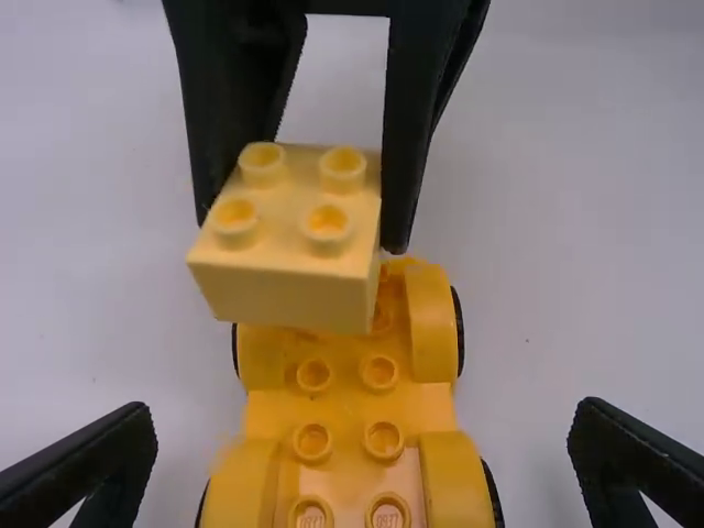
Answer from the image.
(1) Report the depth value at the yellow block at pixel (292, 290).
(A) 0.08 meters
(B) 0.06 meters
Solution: (A) 0.08 meters
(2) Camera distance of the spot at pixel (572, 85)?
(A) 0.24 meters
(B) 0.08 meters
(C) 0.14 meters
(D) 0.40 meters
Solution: (A) 0.24 meters
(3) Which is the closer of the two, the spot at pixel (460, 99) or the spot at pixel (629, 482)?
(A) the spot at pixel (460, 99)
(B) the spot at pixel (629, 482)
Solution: (B) the spot at pixel (629, 482)
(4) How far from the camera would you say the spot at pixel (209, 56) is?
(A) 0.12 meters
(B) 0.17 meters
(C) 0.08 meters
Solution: (C) 0.08 meters
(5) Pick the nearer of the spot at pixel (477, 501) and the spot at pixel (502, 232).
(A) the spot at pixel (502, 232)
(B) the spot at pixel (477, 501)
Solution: (B) the spot at pixel (477, 501)
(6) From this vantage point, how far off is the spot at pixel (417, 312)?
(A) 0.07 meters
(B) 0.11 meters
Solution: (B) 0.11 meters
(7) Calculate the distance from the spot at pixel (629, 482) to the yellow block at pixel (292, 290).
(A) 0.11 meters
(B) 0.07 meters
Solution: (B) 0.07 meters
